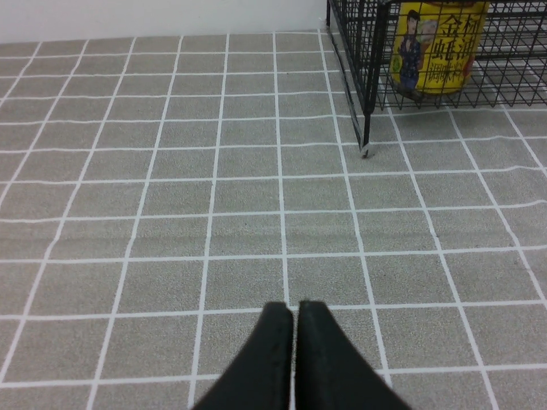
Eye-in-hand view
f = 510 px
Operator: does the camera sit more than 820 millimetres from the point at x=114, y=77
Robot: no
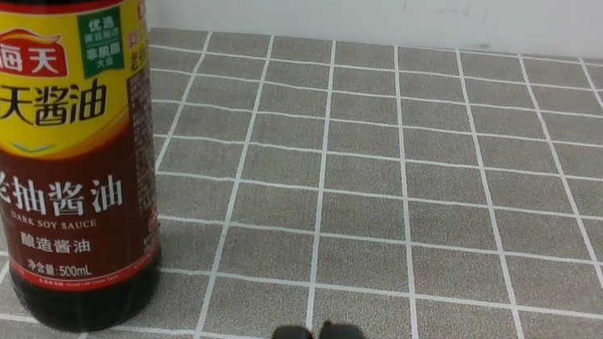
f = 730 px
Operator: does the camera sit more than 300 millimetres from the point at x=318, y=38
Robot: yes
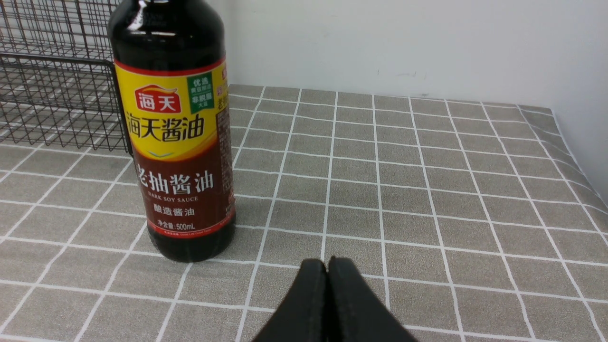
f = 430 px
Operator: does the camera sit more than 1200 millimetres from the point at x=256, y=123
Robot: no
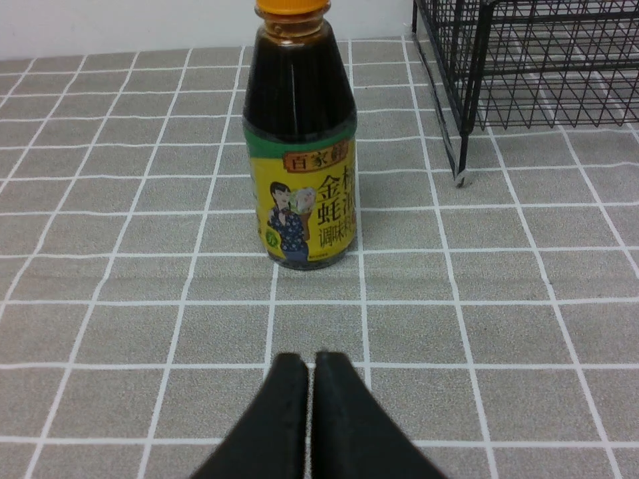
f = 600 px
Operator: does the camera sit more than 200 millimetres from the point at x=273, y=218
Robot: yes
